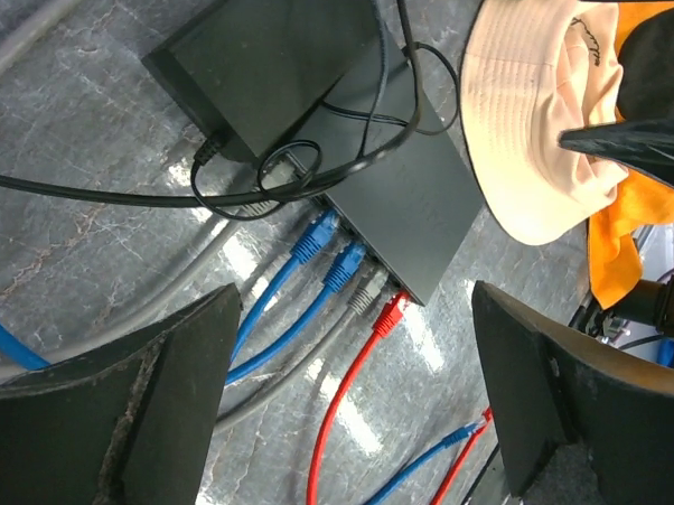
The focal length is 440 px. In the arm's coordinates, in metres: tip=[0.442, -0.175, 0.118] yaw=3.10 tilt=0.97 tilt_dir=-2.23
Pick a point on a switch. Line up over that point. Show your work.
Switch: at (409, 197)
Going straight down, the gripper lands at: (224, 251)
Gap right in the image ~ 0.116 m
Gap up in the image ~ 0.025 m
Image right, in the arm's axes = (cos(yaw), sin(yaw)) = (cos(3.10), sin(3.10)) = (-0.999, 0.042)
Image up, in the arm's axes = (-sin(yaw), cos(yaw)) = (-0.042, -0.999)
Move = gap right * image right + gap up * image up = 0.116 * (-0.999, 0.042) + 0.025 * (-0.042, -0.999) = (-0.117, -0.020) m
New position = tip + move = (0.442, -0.175) + (-0.117, -0.020) = (0.325, -0.195) m
Length of the move = sqrt((-0.117)**2 + (-0.020)**2) = 0.119 m
Already lined up (within 0.02 m)? 0.119 >= 0.02, so no
